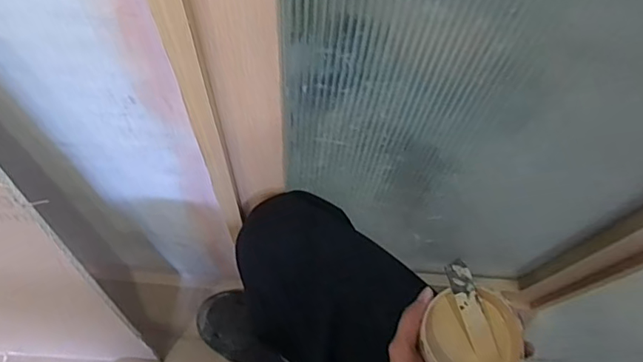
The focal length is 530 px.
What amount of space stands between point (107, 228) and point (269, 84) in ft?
1.595

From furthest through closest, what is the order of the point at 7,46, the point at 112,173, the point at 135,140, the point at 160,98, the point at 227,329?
the point at 227,329
the point at 112,173
the point at 135,140
the point at 160,98
the point at 7,46

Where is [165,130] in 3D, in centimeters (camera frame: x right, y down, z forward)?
(-14.2, -4.6, 46.9)

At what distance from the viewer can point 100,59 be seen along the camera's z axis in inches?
14.67

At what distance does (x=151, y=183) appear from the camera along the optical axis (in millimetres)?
586

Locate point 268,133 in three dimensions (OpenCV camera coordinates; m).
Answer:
(-0.046, -0.041, 0.452)

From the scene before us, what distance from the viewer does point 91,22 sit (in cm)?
33.5

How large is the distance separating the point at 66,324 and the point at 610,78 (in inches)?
34.42

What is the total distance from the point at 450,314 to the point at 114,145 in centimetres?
35.8

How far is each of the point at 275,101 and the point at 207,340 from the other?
65.7cm

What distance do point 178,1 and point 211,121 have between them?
0.136 m

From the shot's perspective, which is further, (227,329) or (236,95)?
(227,329)

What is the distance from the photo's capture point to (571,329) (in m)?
1.032

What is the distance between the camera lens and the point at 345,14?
346 millimetres

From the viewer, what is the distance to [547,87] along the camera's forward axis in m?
0.582

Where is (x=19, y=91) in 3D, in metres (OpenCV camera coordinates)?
(-0.247, -0.073, 0.417)

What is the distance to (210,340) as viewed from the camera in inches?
36.80

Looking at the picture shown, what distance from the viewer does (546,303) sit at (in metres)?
1.038

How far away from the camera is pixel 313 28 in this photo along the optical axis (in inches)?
14.09

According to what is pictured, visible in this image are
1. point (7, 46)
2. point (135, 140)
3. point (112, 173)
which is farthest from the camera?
point (112, 173)

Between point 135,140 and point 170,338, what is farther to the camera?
point 170,338

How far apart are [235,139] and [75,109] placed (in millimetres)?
139

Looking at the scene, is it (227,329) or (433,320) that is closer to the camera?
(433,320)
